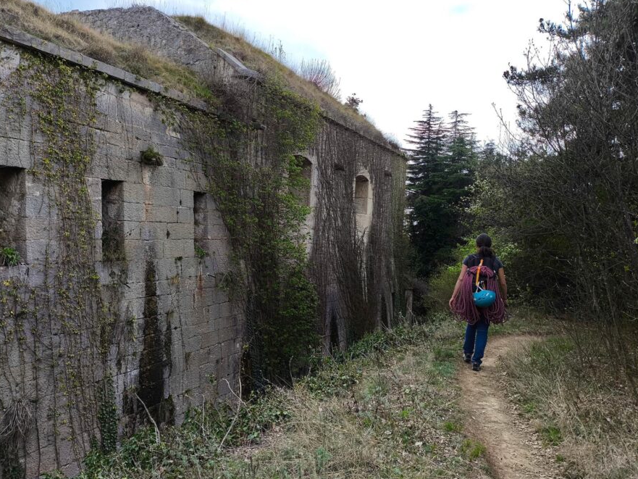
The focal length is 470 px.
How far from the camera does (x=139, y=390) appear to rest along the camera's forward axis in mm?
5933

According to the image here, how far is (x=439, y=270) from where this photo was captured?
19.4m

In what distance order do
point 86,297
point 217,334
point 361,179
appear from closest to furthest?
point 86,297
point 217,334
point 361,179

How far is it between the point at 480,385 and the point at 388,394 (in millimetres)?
1191

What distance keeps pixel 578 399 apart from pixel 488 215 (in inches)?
338

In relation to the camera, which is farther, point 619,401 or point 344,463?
point 619,401

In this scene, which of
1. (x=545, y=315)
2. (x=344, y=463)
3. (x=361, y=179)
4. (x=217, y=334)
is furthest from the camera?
(x=361, y=179)

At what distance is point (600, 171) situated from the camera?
5.07m

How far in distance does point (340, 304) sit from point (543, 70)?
6.57 metres

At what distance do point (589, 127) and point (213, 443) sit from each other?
17.1 ft

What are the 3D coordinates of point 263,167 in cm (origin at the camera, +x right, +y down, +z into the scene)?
(-96, -126, 807)

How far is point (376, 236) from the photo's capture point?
13654mm

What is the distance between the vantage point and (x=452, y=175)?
2271cm

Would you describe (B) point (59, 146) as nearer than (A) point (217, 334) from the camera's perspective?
Yes

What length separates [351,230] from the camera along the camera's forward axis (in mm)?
12063

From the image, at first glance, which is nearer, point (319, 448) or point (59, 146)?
point (319, 448)

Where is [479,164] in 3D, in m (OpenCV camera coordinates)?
(4.98, -2.35, 14.74)

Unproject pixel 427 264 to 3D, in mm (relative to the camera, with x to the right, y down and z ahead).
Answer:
(5094, 1175, 22374)

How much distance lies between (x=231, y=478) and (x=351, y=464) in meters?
0.92

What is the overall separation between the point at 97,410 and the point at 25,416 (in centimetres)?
85

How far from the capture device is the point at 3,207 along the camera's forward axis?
4.56m

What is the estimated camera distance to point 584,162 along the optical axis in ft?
17.8

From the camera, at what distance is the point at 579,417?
4260mm
